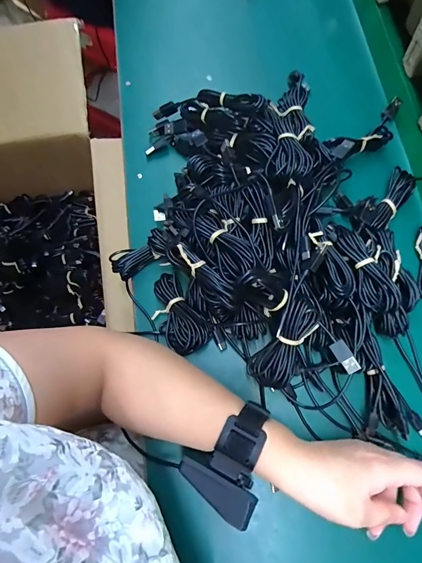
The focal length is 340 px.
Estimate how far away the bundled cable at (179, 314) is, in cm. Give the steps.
Opposite edges: (154, 282), (200, 349)
Actual span: about 8.6 cm
Span in pixels = sqrt((200 - 154)^2 + (349 - 282)^2) = 81 px
Depth = focal length * actual span / span in pixels = 340 * 8.6 / 81 = 36.1 cm
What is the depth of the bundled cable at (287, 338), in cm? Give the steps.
Opposite edges: (313, 306), (259, 383)
Actual span: about 9.0 cm
Span in pixels = sqrt((313 - 259)^2 + (383 - 306)^2) = 94 px
Depth = focal length * actual span / span in pixels = 340 * 9.0 / 94 = 32.6 cm
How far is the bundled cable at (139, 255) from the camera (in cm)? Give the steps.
Opposite edges: (112, 271), (167, 235)
Actual span: about 7.4 cm
Span in pixels = sqrt((167 - 112)^2 + (271 - 235)^2) = 66 px
Depth = focal length * actual span / span in pixels = 340 * 7.4 / 66 = 38.1 cm
